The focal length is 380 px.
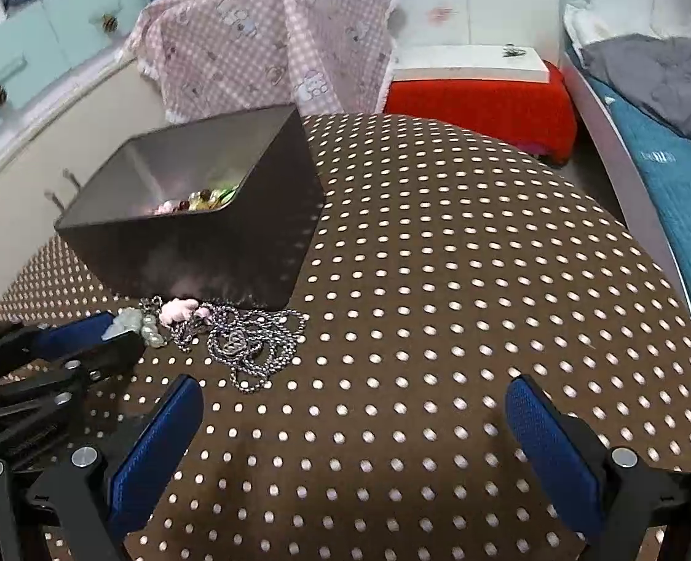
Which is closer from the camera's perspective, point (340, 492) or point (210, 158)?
point (340, 492)

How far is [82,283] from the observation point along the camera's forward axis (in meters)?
0.247

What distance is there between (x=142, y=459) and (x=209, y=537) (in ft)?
0.267

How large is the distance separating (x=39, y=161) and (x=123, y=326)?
747mm

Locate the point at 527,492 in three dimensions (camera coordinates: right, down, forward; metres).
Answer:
(0.066, 0.078, 0.113)

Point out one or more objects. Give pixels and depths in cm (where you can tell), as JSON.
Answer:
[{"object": "chain", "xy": [249, 343]}, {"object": "round table", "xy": [477, 303], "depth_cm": 17.1}, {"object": "red box", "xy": [477, 109], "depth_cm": 115.7}, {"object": "pink checked cloth", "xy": [274, 39], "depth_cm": 76.8}]

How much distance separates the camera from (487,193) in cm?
21.3

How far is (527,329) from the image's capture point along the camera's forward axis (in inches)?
6.12

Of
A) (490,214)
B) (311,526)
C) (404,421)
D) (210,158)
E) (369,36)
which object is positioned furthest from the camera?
(369,36)

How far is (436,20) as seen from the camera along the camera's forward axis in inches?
48.43

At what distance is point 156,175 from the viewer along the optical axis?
0.834 feet

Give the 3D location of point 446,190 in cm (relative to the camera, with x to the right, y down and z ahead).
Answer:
(6.1, -5.5, 22.3)

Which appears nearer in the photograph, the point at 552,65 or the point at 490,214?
the point at 490,214

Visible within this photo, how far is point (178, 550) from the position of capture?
0.119m

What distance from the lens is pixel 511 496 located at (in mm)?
113

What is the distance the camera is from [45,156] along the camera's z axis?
2.043 feet

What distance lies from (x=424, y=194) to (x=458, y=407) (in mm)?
132

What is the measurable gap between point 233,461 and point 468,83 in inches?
50.93
